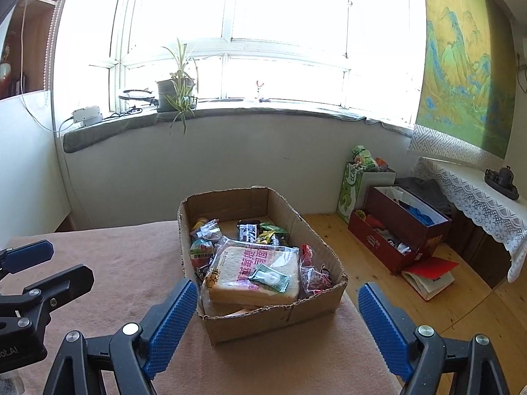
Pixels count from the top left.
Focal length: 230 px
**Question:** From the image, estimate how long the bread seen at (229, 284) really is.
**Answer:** 10.9 centimetres.

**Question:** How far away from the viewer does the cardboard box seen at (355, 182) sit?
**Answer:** 84.5 centimetres.

